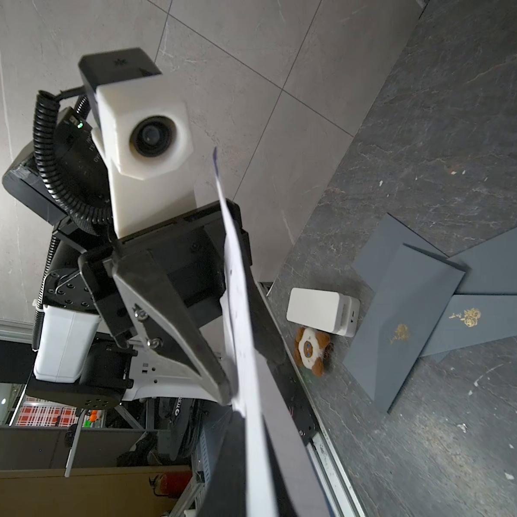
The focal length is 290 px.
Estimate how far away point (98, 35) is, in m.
0.502
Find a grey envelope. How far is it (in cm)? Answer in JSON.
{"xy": [419, 282], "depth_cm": 43.0}
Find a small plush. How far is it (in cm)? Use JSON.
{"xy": [310, 340], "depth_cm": 55.5}
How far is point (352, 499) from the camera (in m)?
0.444
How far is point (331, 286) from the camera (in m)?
0.594
